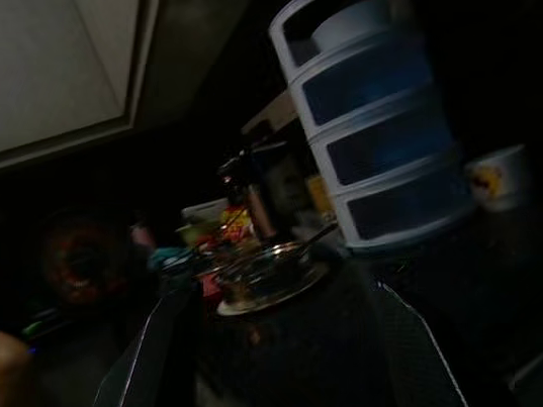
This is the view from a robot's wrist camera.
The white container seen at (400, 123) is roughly 110 millimeters across.
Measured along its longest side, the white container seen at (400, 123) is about 213 millimeters.
